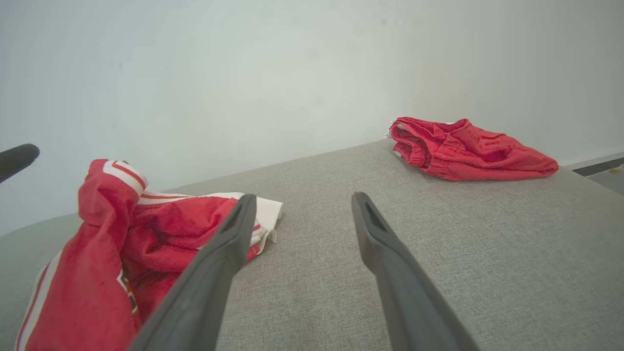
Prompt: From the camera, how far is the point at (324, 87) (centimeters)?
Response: ~56.3cm

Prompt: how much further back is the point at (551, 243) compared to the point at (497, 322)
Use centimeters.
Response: ~4.2cm

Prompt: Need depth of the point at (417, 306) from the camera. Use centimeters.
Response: ~6.0cm

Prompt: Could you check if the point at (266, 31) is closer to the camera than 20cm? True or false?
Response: false

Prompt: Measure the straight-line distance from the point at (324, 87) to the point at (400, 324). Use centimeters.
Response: ~57.6cm

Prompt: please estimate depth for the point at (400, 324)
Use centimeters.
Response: ~6.0cm

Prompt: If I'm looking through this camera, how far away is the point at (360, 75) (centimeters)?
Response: ~55.6cm

